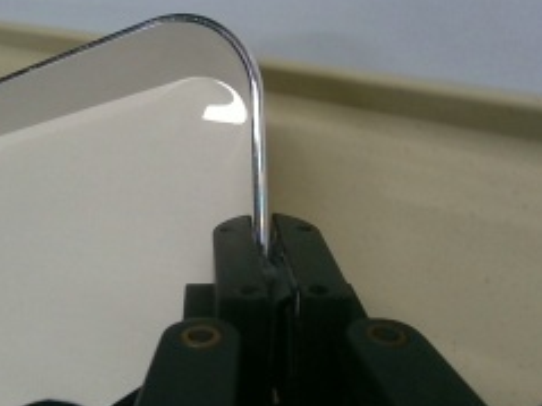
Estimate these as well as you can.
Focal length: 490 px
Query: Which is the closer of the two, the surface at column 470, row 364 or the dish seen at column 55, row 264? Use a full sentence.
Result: Between the surface at column 470, row 364 and the dish seen at column 55, row 264, the one closer to the camera is the surface at column 470, row 364.
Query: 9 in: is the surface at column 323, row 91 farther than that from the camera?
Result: nope
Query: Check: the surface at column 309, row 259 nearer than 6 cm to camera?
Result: nope
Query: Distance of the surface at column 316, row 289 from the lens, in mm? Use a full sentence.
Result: From the viewpoint of this photo, the surface at column 316, row 289 is 78 mm away.
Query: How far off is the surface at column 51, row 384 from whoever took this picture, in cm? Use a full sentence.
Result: The surface at column 51, row 384 appears at a camera distance of 14 cm.
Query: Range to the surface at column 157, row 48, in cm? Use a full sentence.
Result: Seen from the camera, the surface at column 157, row 48 lies at a depth of 14 cm.
